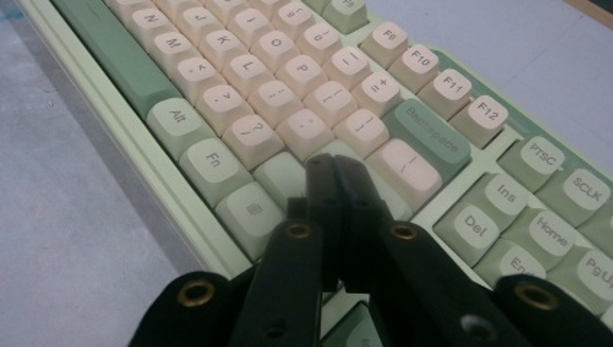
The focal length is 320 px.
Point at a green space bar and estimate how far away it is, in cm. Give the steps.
Pixel: (139, 78)
Opposite edges: (99, 61), (132, 36)
Apparent size = sqrt((132 - 99)^2 + (61 - 36)^2) = 41 px
Physical size: about 1.7 cm
Depth = focal length * physical size / apparent size = 320 * 1.7 / 41 = 13.3 cm
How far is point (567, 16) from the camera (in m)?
0.28
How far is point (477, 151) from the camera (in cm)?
13.3
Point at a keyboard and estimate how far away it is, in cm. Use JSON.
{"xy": [233, 87], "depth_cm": 13.3}
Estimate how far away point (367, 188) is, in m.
0.08
